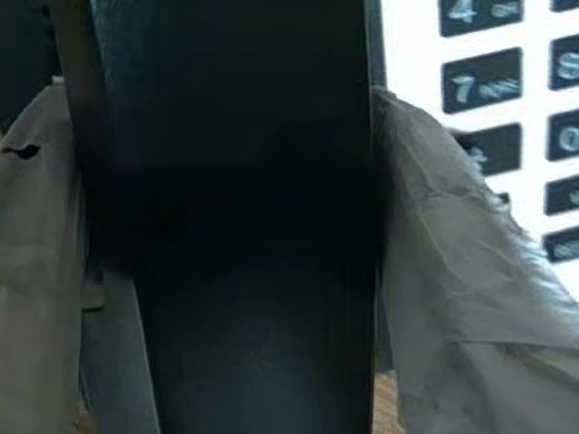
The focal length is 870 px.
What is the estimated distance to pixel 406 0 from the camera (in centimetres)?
16.9

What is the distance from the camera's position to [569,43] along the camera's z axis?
183mm

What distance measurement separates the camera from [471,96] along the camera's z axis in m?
0.184

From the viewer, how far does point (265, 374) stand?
0.138m

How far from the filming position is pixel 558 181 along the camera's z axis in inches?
7.94

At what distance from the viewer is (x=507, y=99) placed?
187mm

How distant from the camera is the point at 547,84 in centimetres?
18.7

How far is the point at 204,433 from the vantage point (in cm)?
14.1

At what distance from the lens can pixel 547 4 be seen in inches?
6.99

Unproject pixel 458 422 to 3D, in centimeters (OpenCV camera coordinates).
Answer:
(1.7, 2.2, 9.8)
